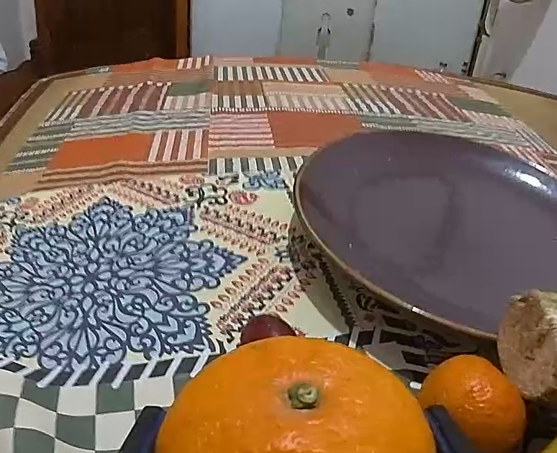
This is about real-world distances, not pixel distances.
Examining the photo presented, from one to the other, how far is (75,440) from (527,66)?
2245mm

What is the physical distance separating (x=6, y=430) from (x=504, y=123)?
1.144m

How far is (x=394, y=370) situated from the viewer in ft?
0.521

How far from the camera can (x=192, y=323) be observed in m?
0.177

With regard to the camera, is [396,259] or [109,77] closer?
[396,259]

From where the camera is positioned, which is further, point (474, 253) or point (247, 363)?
point (474, 253)

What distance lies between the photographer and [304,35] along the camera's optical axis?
165.3 cm

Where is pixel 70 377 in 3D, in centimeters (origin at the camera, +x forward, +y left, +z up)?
(15.0, 8.1, -5.5)

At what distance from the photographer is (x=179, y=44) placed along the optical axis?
1.917 meters

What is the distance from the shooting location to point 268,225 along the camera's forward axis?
0.237 metres

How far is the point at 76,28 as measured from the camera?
2.268 m

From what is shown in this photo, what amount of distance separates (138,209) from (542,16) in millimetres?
2111

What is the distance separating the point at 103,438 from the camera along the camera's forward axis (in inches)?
5.08

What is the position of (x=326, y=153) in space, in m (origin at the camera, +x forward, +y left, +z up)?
(0.257, -0.028, 0.043)

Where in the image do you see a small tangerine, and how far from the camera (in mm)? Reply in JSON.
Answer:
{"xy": [476, 404], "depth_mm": 110}

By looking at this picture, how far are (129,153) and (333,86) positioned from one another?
55.9 centimetres

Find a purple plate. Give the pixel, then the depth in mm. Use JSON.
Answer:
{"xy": [461, 227], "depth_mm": 230}

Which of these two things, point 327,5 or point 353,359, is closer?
point 353,359

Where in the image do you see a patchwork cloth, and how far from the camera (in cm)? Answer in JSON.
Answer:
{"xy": [224, 123], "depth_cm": 81.6}

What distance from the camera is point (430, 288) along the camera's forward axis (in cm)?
18.5
